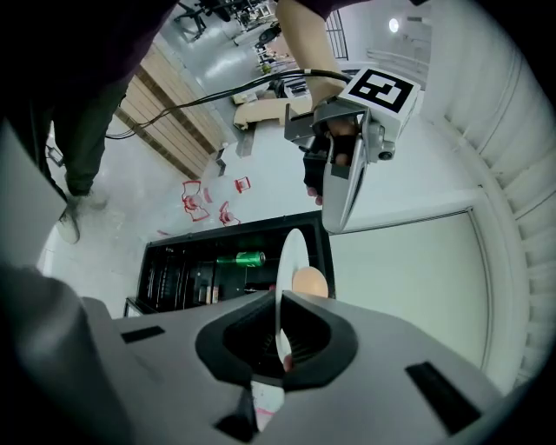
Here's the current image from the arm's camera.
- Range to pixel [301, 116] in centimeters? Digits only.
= 15.3
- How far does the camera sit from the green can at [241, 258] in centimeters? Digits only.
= 53.7
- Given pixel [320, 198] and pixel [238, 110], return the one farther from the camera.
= pixel [238, 110]
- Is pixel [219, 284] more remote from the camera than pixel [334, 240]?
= no
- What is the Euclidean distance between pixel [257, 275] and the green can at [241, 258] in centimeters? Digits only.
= 14.9
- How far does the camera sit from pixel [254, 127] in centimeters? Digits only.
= 183.1
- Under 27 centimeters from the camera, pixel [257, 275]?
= no
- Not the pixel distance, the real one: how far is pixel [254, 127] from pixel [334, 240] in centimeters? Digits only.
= 207.8
